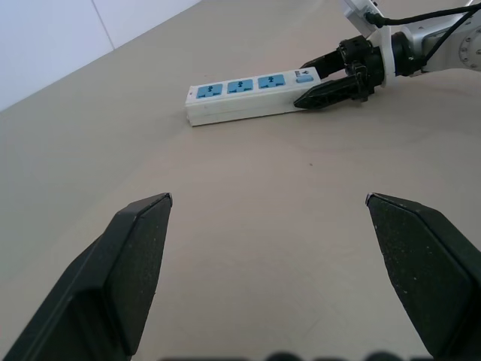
Q1. How far away does the power strip sit from the point where this was shot? Tell me briefly.
A1. Relative to the camera, the power strip sits at a depth of 371 mm.

Q2. How big is the power strip along its longest side? Tell me briefly.
A2. Physically, the power strip is about 159 mm in length.

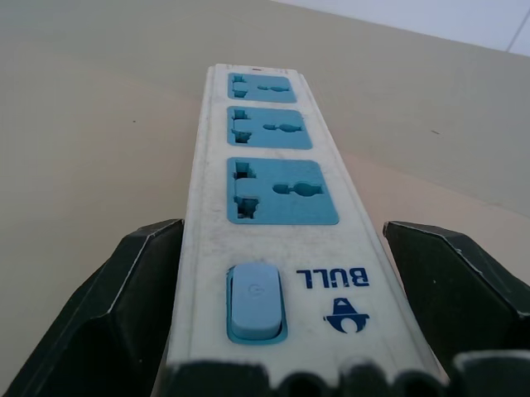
Q3. How far away does the power strip sit from the point where this was shot? Tell me briefly.
A3. Relative to the camera, the power strip sits at a depth of 79 mm.

Q4. How big is the switch along its longest side? Tell me briefly.
A4. Physically, the switch is about 16 mm in length.

